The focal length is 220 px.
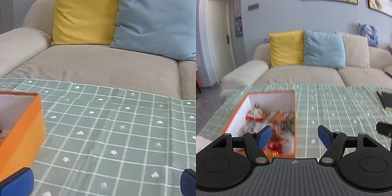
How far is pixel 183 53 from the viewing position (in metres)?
1.024

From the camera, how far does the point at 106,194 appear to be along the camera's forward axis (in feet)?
1.291

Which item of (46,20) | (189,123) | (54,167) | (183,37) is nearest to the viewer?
(54,167)

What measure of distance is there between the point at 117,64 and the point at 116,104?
32.1 cm

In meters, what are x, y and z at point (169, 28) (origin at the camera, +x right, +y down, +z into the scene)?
(0.342, -0.343, 1.042)

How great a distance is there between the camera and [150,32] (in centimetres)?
107.2

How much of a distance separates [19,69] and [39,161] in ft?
1.883

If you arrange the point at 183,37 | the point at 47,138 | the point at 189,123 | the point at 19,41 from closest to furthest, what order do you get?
the point at 47,138
the point at 189,123
the point at 183,37
the point at 19,41

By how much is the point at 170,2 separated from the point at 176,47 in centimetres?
24.5

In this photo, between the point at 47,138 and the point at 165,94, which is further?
the point at 165,94

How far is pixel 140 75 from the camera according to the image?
86.7cm

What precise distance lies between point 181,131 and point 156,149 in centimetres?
10.7

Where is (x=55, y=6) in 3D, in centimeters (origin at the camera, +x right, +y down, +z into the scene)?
(-25.4, -54.4, 126.5)

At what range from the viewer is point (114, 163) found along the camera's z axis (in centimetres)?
46.3

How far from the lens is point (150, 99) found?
721 millimetres

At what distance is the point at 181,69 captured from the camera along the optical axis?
3.159 feet

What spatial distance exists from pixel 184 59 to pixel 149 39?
0.637ft

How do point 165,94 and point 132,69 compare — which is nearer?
point 165,94

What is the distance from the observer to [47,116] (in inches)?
24.77

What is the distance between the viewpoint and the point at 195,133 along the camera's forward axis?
1.809 feet

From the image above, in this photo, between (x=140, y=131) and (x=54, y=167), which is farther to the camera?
(x=140, y=131)

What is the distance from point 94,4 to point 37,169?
0.993 meters

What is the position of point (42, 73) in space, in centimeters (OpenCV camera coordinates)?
(-22.0, -9.9, 89.0)
